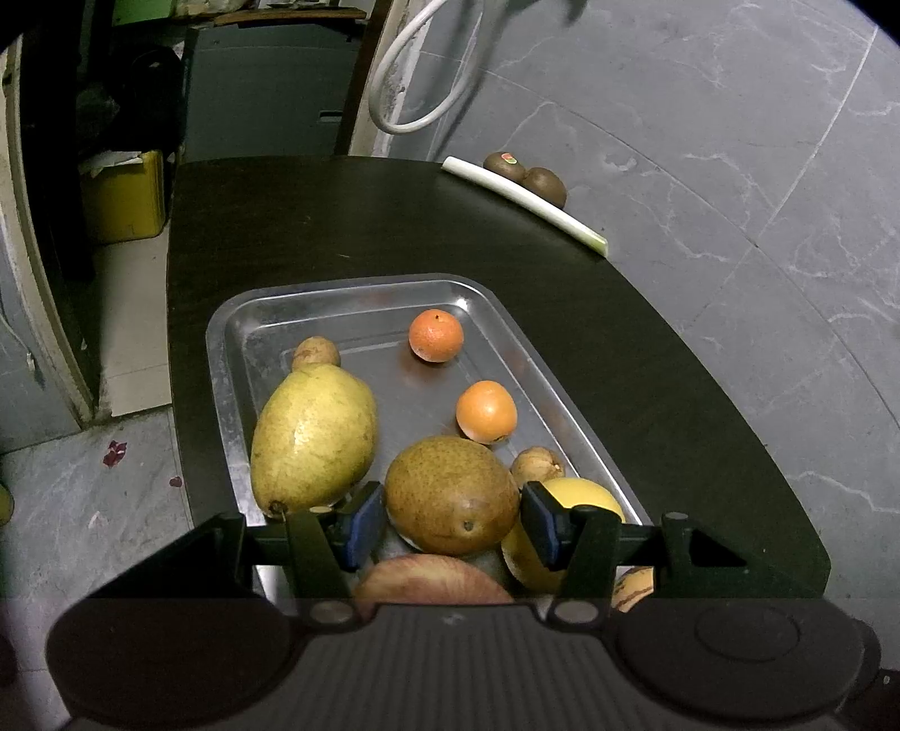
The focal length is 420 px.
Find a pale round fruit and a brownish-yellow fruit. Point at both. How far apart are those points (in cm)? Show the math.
Pale round fruit: at (316, 427), depth ≈ 15.7 cm
Brownish-yellow fruit: at (451, 498), depth ≈ 14.0 cm
Offset in the image plane ≈ 5.7 cm
Depth offset = 15.7 − 14.0 = 1.7 cm
Total distance = √(offset in the image plane² + depth offset²) = √(5.7² + 1.7²) = 5.9 cm
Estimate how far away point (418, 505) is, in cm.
14.2
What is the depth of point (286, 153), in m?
0.96
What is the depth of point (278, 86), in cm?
78.2
